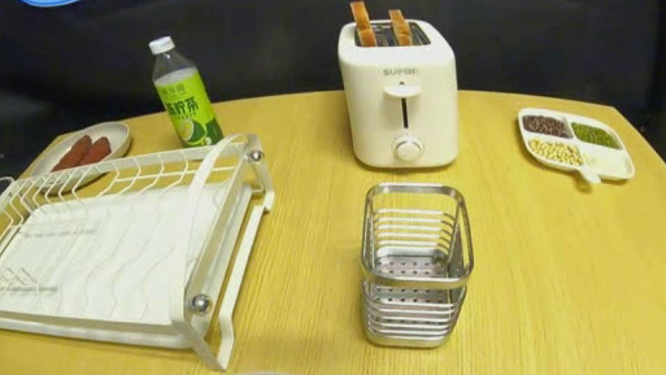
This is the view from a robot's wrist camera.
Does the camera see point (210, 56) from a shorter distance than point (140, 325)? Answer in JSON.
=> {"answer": false}
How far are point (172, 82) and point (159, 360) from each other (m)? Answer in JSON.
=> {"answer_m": 0.385}
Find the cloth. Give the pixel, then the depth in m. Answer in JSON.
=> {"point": null, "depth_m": null}
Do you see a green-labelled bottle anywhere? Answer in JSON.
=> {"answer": true}
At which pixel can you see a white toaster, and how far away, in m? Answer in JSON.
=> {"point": [397, 91], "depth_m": 0.431}
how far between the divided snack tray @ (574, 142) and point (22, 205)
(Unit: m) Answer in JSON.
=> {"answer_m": 0.814}
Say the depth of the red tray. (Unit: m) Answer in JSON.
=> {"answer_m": null}
